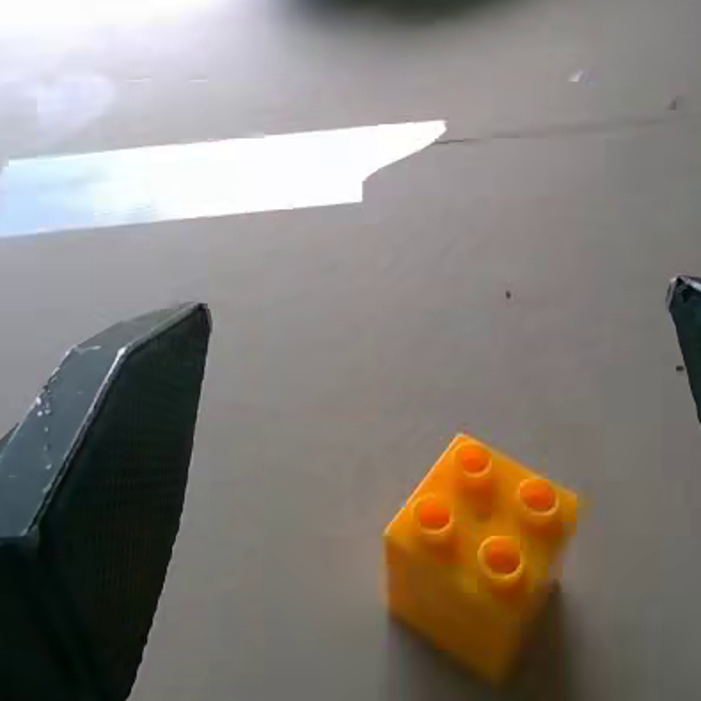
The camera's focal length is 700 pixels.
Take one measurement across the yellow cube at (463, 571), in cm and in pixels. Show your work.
Actual size ~ 4.5 cm
Endpoints: (428, 637), (521, 465)
Size in the image = sqrt((521 - 428)**2 + (637 - 465)**2) = 196 px
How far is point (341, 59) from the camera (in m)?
0.41
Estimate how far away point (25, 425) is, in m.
0.07
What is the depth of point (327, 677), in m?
0.15
